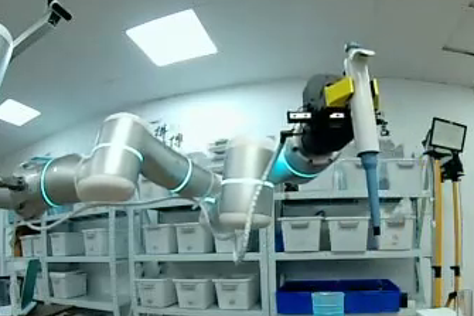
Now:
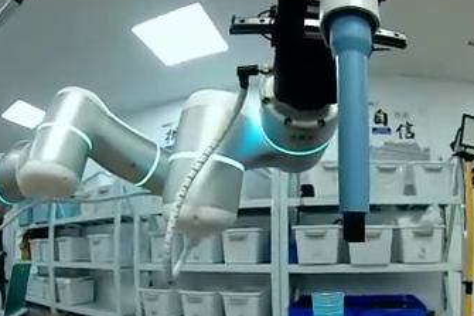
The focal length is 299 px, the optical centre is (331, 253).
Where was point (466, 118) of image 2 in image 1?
[436, 121]
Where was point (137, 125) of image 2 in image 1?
hidden
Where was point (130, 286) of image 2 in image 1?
[126, 277]
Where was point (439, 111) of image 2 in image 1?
[413, 108]
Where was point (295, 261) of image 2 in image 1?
[281, 249]
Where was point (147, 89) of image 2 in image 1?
[136, 88]
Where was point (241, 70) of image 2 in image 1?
[282, 132]
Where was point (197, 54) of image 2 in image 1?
[187, 56]
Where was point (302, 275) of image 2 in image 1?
[287, 262]
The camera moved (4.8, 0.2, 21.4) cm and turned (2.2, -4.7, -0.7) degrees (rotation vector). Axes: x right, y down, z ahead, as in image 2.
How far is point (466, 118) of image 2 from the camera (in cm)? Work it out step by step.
Same point in image 1: (436, 121)
Lens distortion: too large to triangulate
Depth by eye ~ 146.5 cm
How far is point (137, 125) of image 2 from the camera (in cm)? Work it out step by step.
Same point in image 1: hidden, so can't triangulate
Depth by eye ~ 254.1 cm
